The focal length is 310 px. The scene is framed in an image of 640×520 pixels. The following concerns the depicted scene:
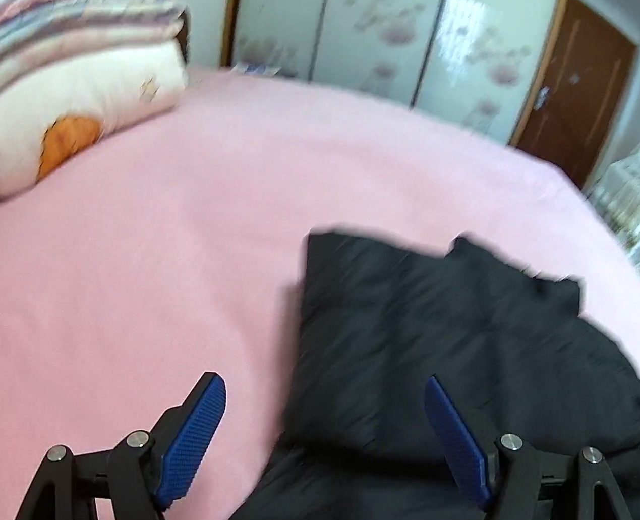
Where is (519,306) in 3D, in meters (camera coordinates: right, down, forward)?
(0.184, 0.038, 0.243)

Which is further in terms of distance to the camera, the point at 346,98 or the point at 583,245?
the point at 346,98

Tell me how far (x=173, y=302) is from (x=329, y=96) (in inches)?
43.86

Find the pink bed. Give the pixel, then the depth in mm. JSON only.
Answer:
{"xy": [147, 267], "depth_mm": 308}

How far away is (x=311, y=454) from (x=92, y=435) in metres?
0.173

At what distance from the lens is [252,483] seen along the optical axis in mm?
171

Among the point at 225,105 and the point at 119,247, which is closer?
the point at 119,247

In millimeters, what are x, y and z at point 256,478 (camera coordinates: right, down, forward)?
(-45, 149, 174)

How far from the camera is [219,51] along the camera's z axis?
1879 millimetres

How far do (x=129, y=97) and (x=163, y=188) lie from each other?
1.353 feet

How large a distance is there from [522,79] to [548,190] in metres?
1.261

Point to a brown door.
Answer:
(575,80)

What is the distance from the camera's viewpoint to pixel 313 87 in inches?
48.74

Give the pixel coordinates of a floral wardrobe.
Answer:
(399, 25)

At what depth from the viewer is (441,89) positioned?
67.52 inches

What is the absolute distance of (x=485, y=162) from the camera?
872 millimetres

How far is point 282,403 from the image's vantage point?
0.729ft

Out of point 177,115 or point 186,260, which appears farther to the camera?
point 177,115

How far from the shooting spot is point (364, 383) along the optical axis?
18.5cm

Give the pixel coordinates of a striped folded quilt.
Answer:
[61, 10]

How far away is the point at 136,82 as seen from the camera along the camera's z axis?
59.4cm

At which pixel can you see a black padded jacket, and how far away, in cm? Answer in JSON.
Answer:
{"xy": [449, 358], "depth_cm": 19.8}
